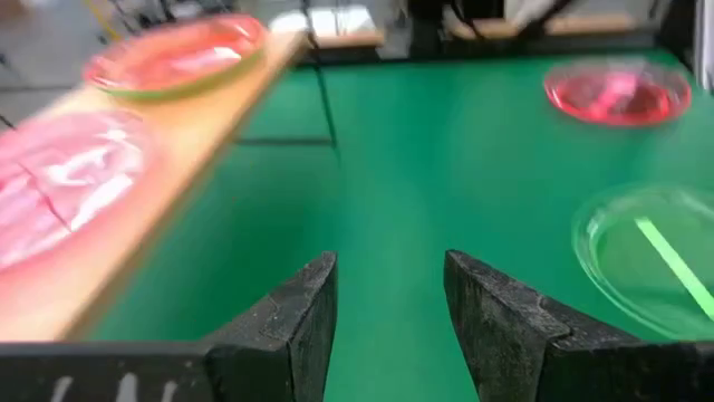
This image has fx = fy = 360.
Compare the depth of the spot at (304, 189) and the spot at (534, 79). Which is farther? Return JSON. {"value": "spot at (534, 79)"}
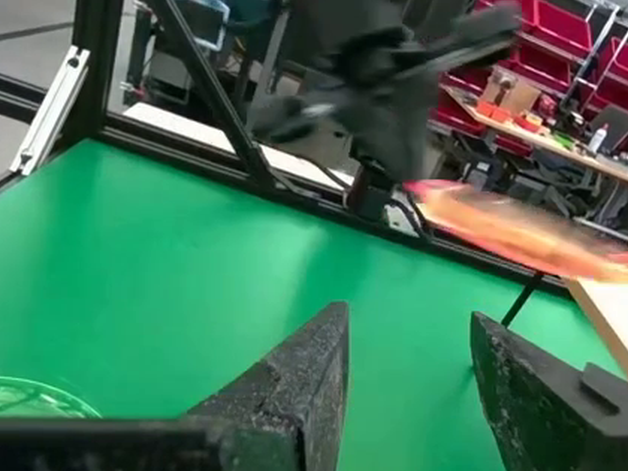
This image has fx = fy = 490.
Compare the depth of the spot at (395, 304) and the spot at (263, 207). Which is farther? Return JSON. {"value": "spot at (263, 207)"}
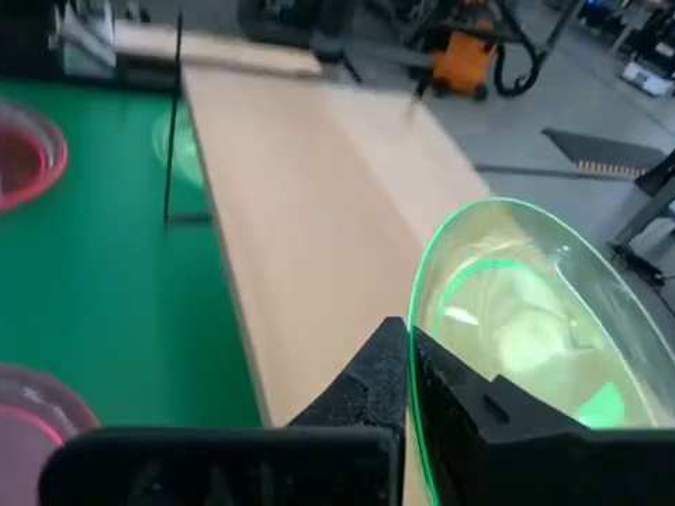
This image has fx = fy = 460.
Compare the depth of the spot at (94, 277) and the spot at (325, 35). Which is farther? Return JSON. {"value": "spot at (325, 35)"}
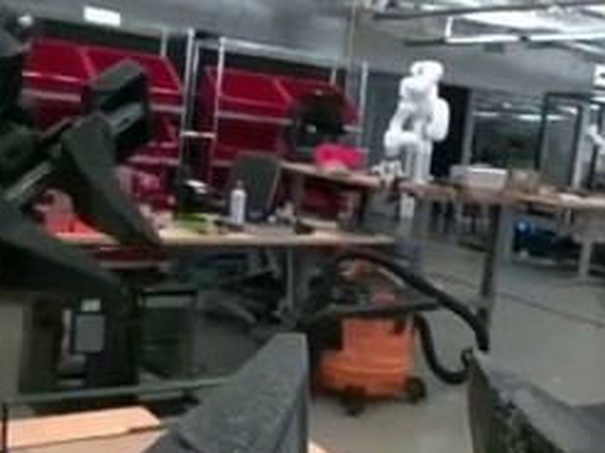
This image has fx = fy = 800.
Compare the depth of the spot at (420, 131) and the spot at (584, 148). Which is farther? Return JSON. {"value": "spot at (584, 148)"}
